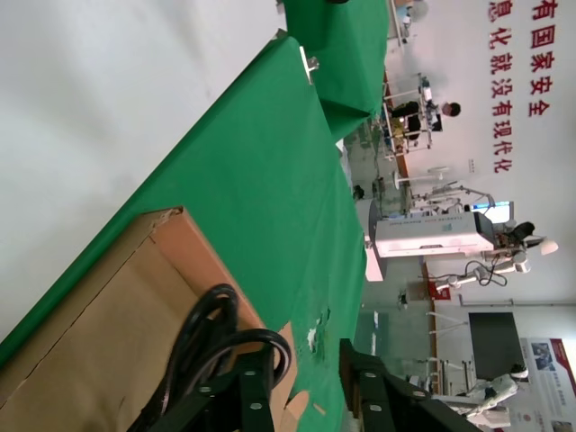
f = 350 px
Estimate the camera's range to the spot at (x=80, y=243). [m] 0.249 m
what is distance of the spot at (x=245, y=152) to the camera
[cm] 46.6 cm
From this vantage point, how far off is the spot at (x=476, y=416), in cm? 455.7 cm
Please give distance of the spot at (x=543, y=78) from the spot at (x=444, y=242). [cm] 391.6 cm
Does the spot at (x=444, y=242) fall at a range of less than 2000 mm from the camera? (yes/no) no
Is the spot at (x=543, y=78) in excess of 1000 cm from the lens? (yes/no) no
